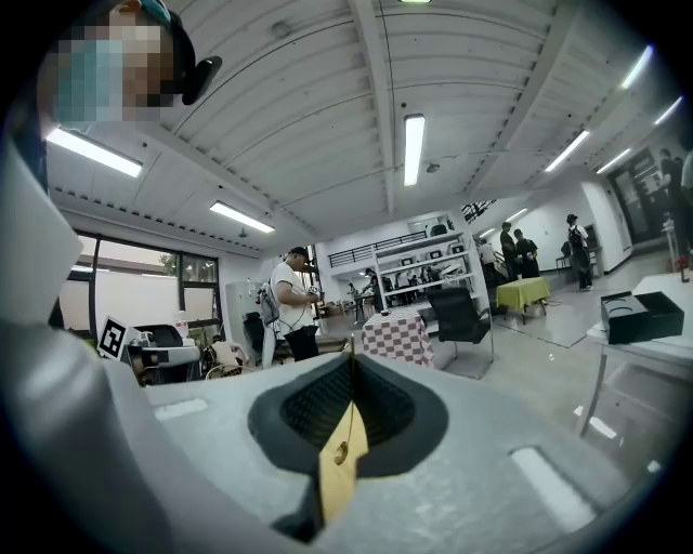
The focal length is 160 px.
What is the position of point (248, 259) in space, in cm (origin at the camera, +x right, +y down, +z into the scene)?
(-308.8, -44.4, 461.4)

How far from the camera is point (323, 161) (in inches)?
81.50

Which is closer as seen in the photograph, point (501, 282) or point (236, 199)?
point (236, 199)

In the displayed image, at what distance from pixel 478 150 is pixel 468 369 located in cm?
340.2

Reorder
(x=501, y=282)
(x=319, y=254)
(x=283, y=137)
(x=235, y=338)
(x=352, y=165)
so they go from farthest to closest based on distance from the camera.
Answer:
(x=319, y=254)
(x=501, y=282)
(x=235, y=338)
(x=352, y=165)
(x=283, y=137)

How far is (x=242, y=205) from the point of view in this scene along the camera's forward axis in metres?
2.55

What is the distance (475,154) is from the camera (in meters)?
2.09

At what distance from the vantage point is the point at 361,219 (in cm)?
406.5

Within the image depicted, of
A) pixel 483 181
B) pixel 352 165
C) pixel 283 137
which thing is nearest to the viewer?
pixel 283 137

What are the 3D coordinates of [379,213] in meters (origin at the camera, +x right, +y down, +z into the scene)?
(0.779, -1.500, 3.940)

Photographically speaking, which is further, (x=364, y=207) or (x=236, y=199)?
(x=364, y=207)

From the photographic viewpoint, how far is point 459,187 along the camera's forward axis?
3.18 meters

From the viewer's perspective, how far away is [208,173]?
146.4 cm

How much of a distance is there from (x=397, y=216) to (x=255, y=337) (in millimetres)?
4438

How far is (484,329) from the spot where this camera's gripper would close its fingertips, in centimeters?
200.7

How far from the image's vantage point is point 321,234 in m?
4.34

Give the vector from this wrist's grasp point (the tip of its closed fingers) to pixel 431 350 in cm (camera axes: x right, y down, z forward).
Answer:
(83.2, 70.9, 133.8)

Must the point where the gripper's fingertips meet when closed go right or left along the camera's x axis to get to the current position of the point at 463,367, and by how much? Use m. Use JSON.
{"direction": "right", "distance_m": 1.400}

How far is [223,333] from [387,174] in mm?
4918

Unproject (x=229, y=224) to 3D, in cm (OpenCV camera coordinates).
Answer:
(-258.8, -106.3, 302.8)

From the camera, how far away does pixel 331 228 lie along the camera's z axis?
426.2 centimetres

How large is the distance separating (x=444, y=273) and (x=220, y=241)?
519.7 cm

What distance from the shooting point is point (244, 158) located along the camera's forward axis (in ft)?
5.38

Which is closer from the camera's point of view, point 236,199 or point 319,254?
point 236,199

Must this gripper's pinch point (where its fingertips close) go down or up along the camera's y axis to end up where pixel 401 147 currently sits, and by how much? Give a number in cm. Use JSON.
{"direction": "up", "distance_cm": 189.2}

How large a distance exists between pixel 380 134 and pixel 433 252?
2331 millimetres

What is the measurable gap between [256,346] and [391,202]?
14.002 feet
